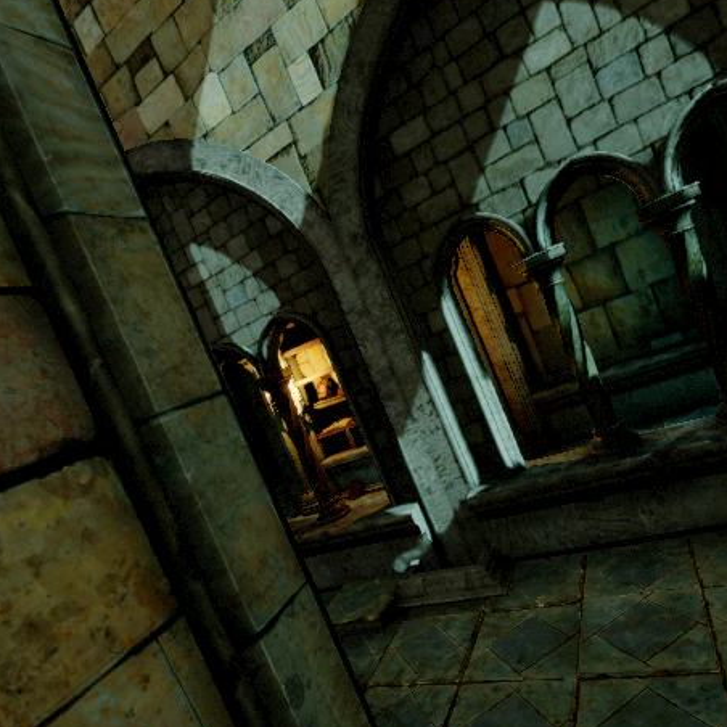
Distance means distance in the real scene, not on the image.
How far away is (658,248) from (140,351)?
24.1ft

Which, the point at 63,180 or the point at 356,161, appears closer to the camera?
the point at 63,180

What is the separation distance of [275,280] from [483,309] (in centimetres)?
348

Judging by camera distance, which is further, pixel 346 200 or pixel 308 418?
pixel 308 418

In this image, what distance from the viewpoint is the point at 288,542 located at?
2342mm

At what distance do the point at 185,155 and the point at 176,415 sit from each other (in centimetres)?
451

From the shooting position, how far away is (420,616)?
4.59m

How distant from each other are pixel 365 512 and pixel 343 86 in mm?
4263

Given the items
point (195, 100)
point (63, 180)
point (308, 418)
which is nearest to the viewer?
point (63, 180)

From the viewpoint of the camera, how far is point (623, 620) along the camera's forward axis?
11.5 feet

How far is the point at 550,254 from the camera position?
169 inches

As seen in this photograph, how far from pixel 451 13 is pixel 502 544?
184 inches

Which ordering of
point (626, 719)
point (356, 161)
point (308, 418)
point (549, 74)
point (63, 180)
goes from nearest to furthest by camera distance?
point (63, 180), point (626, 719), point (549, 74), point (356, 161), point (308, 418)

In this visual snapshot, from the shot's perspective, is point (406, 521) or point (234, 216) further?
point (234, 216)

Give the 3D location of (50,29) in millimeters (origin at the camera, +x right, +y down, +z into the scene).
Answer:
(-1334, -1413, 2248)

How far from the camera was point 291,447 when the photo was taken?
378 inches

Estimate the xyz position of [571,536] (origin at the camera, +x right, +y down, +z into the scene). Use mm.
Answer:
(1867, 1565, 4576)

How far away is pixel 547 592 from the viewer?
4142mm

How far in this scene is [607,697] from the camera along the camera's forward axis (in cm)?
297

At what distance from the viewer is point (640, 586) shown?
3802 mm

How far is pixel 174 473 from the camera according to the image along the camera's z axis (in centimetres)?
199

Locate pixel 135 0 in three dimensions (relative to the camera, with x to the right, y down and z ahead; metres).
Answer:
(-2.42, -3.83, 5.64)

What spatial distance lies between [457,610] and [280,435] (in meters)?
5.74
